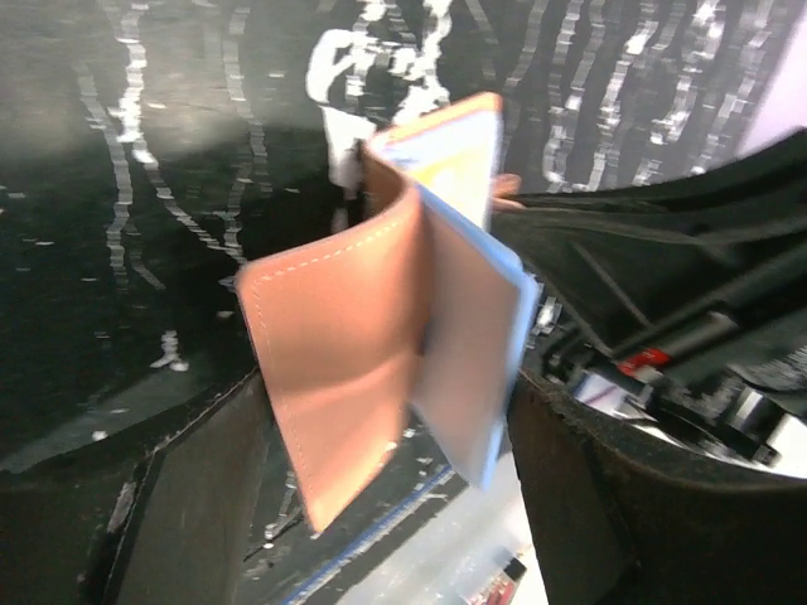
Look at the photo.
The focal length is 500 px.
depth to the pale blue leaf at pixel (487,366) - 0.13 m
